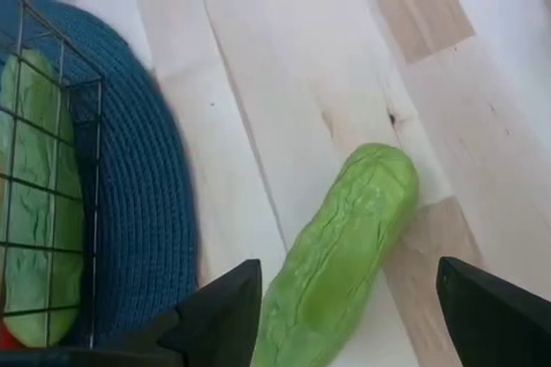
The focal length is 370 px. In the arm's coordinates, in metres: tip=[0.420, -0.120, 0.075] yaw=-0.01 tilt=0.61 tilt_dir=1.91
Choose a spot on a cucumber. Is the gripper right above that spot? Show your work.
Cucumber: at (317, 295)
Spot straight below the gripper: (365, 280)
Offset right in the picture ≈ -0.020 m
Offset up in the picture ≈ -0.006 m
Picture right, in the arm's axes = (cos(yaw), sin(yaw)) = (cos(-0.01), sin(-0.01)) = (1.000, -0.010)
Picture up, in the arm's axes = (-sin(yaw), cos(yaw)) = (0.010, 1.000)
Move = offset right × picture right + offset up × picture up = -0.020 × (1.000, -0.010) + (-0.006) × (0.010, 1.000) = (-0.020, -0.006) m
New position = tip + move = (0.420, -0.120) + (-0.020, -0.006) = (0.400, -0.126) m
Length of the move = √((-0.020)² + (-0.006)²) = 0.021 m
Lined up (within 0.02 m)? 0.021 ≥ 0.02, so no
